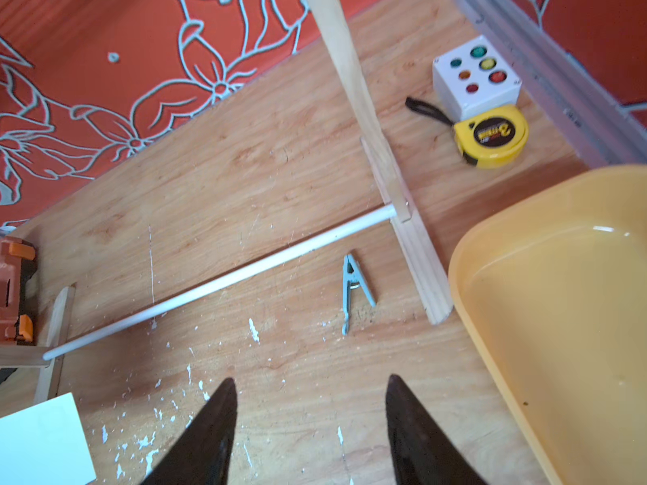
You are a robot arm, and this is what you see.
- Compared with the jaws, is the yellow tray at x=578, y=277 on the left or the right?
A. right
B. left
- A.
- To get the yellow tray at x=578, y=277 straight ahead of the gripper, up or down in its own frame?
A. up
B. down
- B.
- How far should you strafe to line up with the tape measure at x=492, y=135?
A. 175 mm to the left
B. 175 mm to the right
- B.
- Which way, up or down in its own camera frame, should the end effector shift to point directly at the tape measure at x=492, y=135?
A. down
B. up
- B.
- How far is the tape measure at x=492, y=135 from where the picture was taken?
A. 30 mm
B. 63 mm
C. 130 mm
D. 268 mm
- D.
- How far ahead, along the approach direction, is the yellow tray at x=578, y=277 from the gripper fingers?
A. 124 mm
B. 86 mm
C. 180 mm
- A.
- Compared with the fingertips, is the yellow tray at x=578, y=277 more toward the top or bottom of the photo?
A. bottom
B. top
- B.
